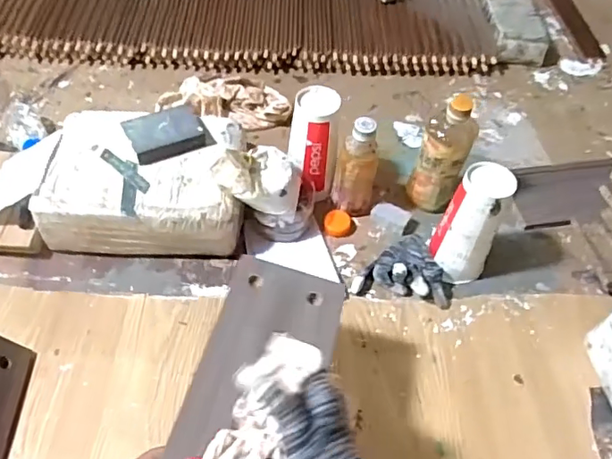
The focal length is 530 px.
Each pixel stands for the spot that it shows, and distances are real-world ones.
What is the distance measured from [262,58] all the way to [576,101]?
0.621m

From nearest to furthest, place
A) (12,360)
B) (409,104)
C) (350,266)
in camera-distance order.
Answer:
(12,360) → (350,266) → (409,104)

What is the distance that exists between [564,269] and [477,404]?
0.285m

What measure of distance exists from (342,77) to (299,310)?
637 mm

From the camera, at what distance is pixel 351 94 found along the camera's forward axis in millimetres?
1041

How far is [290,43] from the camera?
3.376 ft

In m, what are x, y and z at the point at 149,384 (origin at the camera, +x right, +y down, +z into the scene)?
(-0.187, 0.185, 0.634)

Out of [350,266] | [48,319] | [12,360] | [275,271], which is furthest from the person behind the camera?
[350,266]

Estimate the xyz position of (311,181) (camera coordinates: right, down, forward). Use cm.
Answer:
(0.8, -7.0, 77.7)

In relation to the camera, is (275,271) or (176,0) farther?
(176,0)

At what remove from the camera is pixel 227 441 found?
41.9 centimetres

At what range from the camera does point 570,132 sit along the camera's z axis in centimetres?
97.4

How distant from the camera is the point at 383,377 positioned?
0.656 m

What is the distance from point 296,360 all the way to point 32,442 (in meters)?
0.363

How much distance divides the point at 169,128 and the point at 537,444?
24.27 inches

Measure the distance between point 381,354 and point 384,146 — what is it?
1.289ft

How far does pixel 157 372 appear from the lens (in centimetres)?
64.4

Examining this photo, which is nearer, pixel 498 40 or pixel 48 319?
pixel 48 319

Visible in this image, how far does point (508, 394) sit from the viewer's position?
25.83 inches

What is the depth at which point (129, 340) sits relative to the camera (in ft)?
2.198

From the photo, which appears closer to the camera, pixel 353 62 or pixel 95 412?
pixel 95 412

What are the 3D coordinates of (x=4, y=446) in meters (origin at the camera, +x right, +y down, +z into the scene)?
(-0.326, 0.234, 0.574)

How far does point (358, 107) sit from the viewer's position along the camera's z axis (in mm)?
1022
